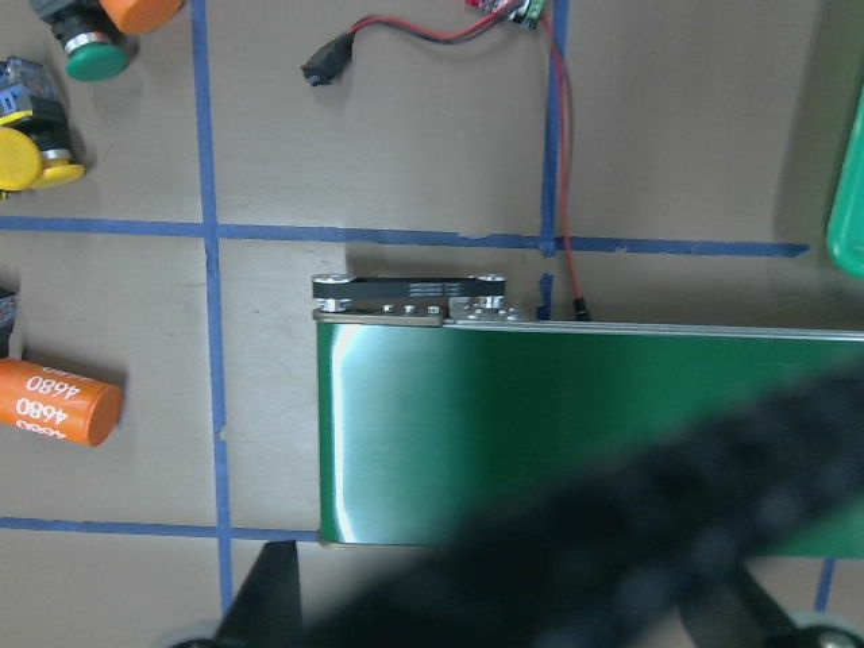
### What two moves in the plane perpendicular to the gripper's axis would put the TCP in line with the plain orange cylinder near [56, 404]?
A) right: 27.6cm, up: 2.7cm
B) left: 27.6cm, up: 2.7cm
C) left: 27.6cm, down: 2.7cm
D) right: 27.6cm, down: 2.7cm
C) left: 27.6cm, down: 2.7cm

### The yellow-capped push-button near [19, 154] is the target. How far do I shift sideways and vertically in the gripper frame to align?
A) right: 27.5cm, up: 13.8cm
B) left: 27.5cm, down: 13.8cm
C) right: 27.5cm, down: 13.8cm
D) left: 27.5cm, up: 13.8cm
D) left: 27.5cm, up: 13.8cm

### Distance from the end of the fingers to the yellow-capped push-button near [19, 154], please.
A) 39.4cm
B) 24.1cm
A) 39.4cm

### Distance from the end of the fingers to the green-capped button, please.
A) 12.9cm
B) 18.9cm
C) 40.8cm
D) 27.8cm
C) 40.8cm

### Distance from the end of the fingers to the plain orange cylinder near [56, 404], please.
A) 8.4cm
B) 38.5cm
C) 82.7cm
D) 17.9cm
B) 38.5cm

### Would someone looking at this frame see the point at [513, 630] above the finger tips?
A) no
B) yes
A) no

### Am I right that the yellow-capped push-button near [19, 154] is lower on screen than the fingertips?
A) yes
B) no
B) no

